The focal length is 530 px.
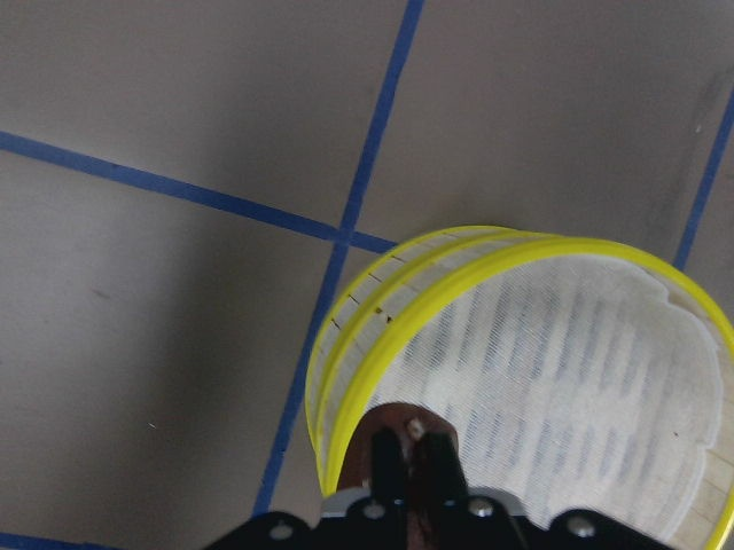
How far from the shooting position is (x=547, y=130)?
357mm

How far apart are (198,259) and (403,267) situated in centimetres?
12.9

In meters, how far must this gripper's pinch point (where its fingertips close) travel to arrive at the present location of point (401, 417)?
0.01

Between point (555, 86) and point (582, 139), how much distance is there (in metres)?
0.04

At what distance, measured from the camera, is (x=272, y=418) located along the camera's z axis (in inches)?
13.73

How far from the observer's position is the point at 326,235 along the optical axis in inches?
13.35

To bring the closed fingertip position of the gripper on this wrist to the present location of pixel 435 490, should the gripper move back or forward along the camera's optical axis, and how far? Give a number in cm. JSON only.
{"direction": "back", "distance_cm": 3.4}

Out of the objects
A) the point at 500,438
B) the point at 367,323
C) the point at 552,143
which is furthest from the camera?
the point at 552,143

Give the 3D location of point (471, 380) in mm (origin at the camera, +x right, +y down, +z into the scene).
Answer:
(52, 56, 277)

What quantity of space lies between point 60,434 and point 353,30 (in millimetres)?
308

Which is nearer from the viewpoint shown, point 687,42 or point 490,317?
point 490,317

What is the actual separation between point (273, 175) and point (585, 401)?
224 millimetres

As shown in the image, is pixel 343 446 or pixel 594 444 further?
pixel 594 444

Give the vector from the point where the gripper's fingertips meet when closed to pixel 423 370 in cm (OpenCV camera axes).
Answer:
(1.4, -0.9, 11.0)

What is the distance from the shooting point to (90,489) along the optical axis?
33.3 cm

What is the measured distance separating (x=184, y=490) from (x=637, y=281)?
0.991 feet

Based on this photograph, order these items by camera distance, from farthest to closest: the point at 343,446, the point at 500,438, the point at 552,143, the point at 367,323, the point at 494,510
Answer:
the point at 552,143 > the point at 500,438 > the point at 367,323 > the point at 343,446 > the point at 494,510

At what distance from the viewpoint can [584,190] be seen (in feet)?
1.21

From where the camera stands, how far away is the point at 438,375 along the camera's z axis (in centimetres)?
27.2

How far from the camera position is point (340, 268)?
1.127 feet

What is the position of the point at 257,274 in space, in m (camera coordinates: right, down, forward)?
(-0.072, 0.000, 0.334)

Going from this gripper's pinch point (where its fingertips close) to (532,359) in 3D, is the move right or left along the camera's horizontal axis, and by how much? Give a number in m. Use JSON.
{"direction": "right", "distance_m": 0.073}

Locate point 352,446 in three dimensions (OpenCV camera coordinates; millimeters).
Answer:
(-6, 55, 169)

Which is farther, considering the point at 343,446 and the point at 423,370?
the point at 423,370

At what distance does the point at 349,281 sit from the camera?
346 millimetres

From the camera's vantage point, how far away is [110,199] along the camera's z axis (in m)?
0.31

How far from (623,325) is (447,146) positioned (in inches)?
6.03
